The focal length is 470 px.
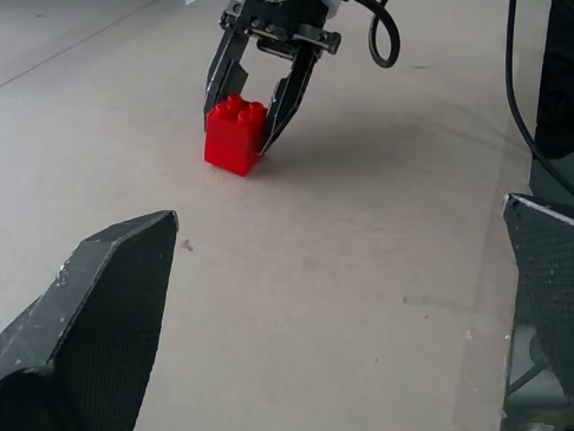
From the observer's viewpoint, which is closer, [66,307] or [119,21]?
[66,307]

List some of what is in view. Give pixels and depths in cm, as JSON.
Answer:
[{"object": "red cube", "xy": [235, 135], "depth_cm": 28.0}]

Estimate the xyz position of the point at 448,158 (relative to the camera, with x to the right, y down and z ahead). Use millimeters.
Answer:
(113, -40, 325)

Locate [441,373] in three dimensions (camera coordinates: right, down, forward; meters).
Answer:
(0.070, 0.072, 0.213)

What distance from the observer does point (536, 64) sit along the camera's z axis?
1.417 ft

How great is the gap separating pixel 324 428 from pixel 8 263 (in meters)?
0.165

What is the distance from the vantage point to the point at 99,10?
0.424 metres

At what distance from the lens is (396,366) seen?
0.213m

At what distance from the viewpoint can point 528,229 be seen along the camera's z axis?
89mm

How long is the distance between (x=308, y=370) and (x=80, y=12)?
0.378 metres

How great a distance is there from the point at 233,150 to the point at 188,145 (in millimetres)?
36

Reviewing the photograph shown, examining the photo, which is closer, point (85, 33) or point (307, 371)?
point (307, 371)

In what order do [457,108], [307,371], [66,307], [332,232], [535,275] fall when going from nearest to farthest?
[66,307] < [535,275] < [307,371] < [332,232] < [457,108]

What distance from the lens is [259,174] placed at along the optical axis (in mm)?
292

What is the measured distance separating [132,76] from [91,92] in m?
0.035

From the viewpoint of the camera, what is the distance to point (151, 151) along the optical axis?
29.5 centimetres

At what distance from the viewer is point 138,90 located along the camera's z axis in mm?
340

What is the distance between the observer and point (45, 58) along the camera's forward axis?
0.356m
